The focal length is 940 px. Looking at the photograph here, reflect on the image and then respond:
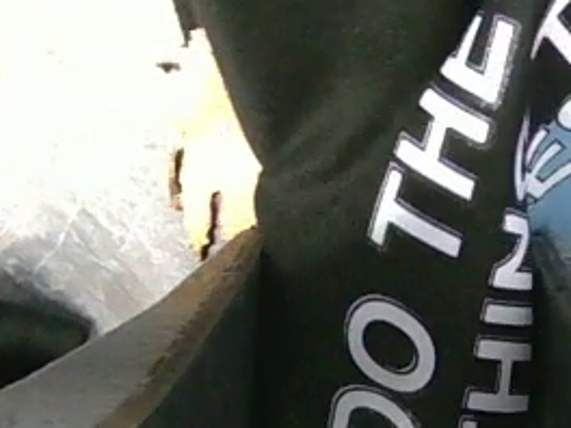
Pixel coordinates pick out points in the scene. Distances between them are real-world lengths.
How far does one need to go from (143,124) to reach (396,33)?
0.07 meters

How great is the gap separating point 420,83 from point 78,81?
8.1 centimetres

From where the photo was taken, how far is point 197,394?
0.10 meters

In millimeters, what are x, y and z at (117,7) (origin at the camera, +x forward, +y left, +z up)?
(174, 30, 38)

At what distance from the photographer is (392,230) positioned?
12.5 cm

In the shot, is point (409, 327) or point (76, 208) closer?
point (409, 327)

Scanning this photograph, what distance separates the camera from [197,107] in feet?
0.55

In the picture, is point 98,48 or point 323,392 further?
point 98,48

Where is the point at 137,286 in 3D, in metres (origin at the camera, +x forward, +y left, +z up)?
(0.189, 0.028, -0.014)

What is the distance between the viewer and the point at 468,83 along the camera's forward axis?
12.0 centimetres

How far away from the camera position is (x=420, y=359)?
0.13 metres

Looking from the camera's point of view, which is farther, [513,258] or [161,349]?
[513,258]

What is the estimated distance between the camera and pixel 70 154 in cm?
18.5

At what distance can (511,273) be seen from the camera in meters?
0.12

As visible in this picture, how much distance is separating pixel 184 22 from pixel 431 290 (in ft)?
0.24

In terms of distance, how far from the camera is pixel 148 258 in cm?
18.6

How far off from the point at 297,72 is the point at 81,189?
0.237 feet

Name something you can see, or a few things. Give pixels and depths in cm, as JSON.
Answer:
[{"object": "garment", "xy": [446, 247], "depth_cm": 12.4}]
